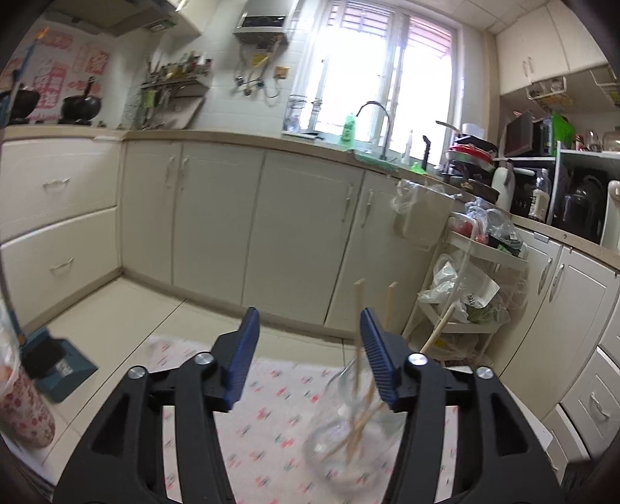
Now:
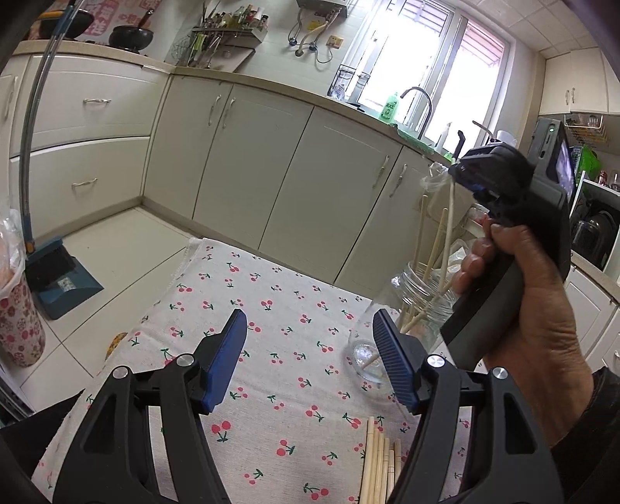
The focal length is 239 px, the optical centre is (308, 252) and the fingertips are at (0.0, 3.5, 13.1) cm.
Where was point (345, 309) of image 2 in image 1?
[309, 391]
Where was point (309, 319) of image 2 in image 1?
[268, 412]
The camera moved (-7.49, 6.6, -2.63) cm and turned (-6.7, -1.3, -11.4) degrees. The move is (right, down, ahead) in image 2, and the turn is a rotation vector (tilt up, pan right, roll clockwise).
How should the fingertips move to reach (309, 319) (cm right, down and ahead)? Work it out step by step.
In image 1: (268, 412)
Lens distortion: too large to triangulate
Estimated depth ≈ 27.1 cm
Right of the camera ≈ 0.2 cm
Down from the camera ≈ 7.8 cm
From the fingertips = (right, down, depth) - fingertips = (0.2, 7.8, 27.1) - (0.0, 3.5, 13.1) = (0.2, 4.3, 14.0) cm
Between the fingers? no
